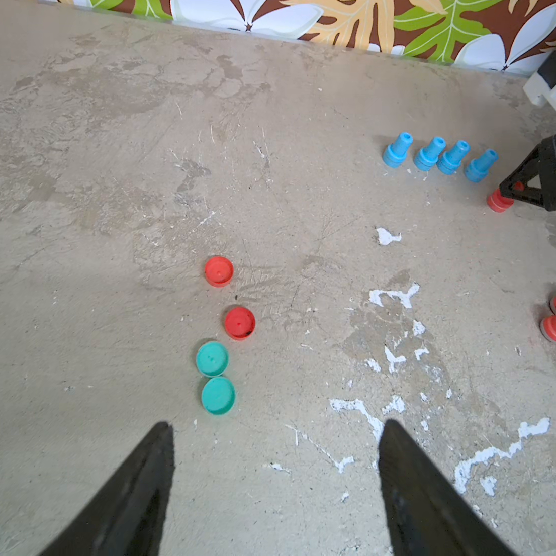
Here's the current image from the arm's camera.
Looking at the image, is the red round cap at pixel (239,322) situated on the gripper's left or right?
left

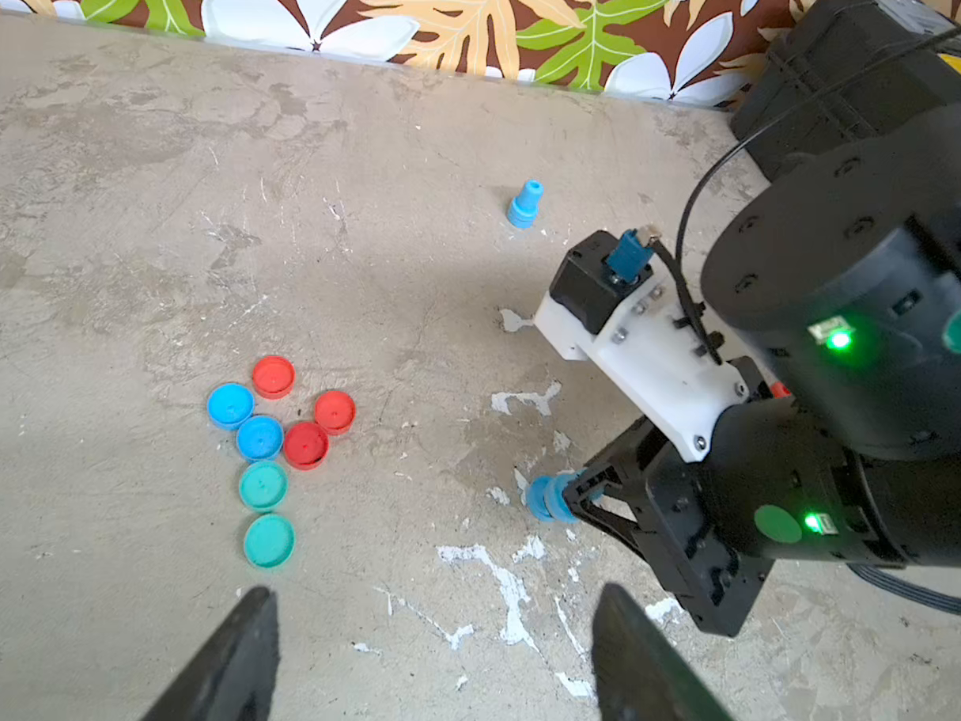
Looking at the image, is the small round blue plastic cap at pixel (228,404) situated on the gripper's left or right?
left

